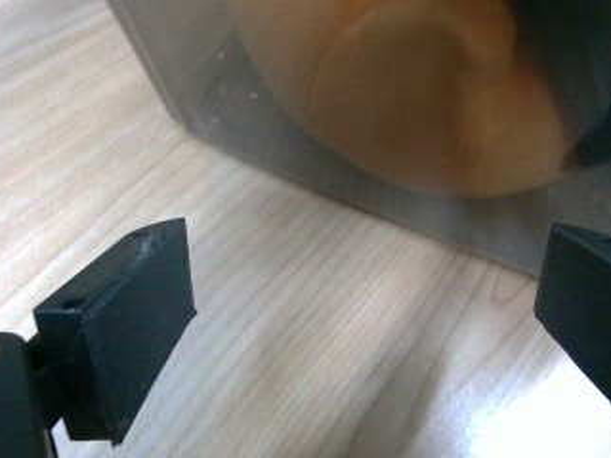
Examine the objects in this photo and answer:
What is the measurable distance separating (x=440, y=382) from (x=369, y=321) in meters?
0.03

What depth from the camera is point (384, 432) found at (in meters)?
0.12

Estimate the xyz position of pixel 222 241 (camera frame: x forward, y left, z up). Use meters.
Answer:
(0.145, 0.029, -0.004)

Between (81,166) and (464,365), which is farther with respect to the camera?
(81,166)

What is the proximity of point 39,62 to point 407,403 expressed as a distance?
0.20m

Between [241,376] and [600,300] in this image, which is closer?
[600,300]

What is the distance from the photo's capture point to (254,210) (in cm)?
15.1

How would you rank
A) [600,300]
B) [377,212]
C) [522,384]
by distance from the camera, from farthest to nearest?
[377,212] → [522,384] → [600,300]

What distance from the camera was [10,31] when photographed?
19.1 cm

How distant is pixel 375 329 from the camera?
13.2 cm

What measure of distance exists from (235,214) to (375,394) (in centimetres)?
7.6

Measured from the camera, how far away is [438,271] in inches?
5.55

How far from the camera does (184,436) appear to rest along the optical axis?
0.388 ft

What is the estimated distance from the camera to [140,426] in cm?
12.0

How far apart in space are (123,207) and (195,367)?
2.51 inches

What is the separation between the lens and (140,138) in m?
0.17

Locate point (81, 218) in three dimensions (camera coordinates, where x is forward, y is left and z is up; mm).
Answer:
(149, 78, 4)

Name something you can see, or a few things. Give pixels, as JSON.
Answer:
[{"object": "ball", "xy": [428, 98]}]
